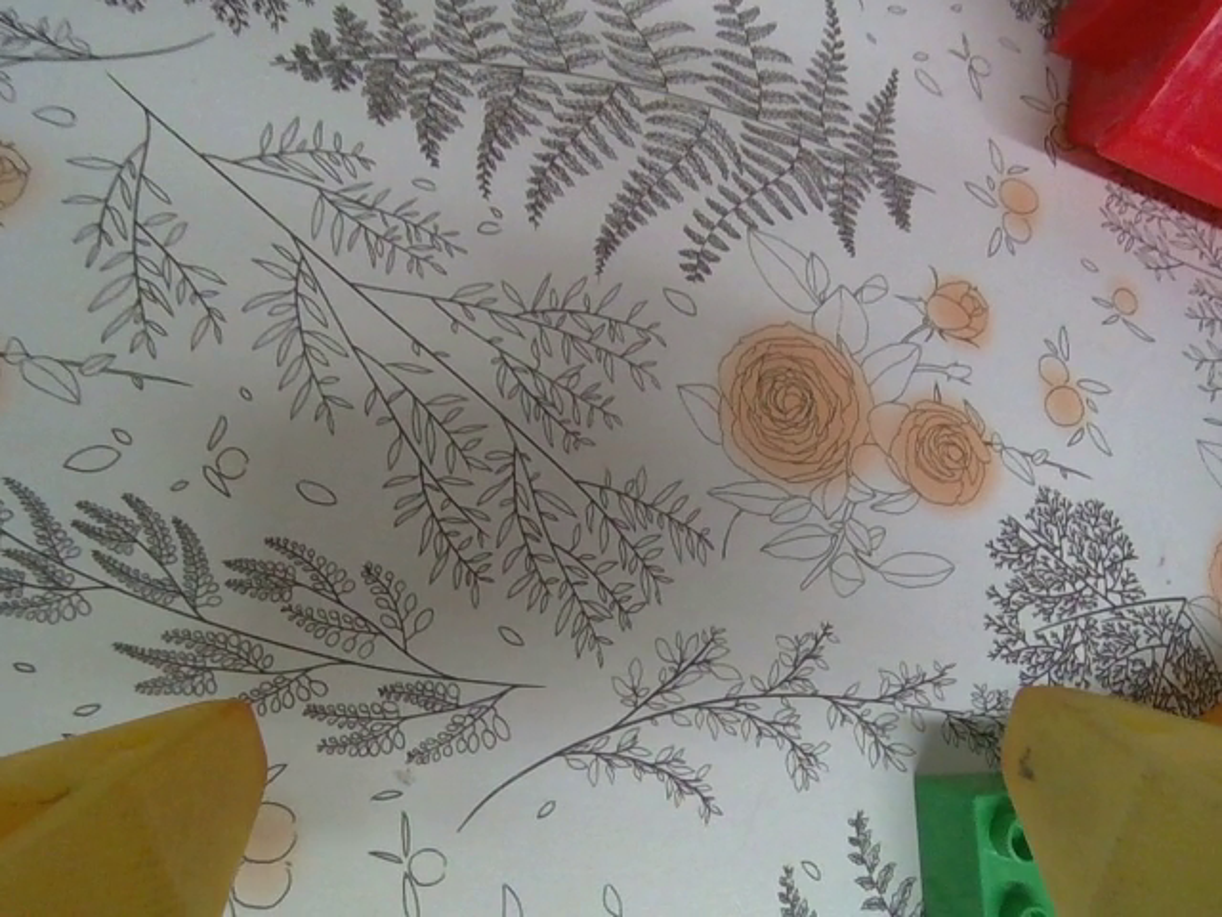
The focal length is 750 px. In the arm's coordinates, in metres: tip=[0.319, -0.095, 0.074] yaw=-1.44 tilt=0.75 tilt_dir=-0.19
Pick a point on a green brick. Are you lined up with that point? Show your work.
Green brick: at (978, 870)
Going straight down, the gripper lands at: (546, 704)
Offset right in the picture ≈ 0.082 m
Offset up in the picture ≈ -0.033 m
Picture right, in the arm's axes = (cos(yaw), sin(yaw)) = (cos(-1.44), sin(-1.44)) = (0.130, -0.991)
Picture up, in the arm's axes = (-sin(yaw), cos(yaw)) = (0.991, 0.130)
Move = offset right · picture right + offset up · picture up = 0.082 · (0.130, -0.991) + (-0.033) · (0.991, 0.130) = (-0.022, -0.086) m
New position = tip + move = (0.319, -0.095) + (-0.022, -0.086) = (0.297, -0.181) m
Distance to move = √((-0.022)² + (-0.086)²) = 0.089 m
Lined up (within 0.02 m)? 0.089 ≥ 0.02, so no
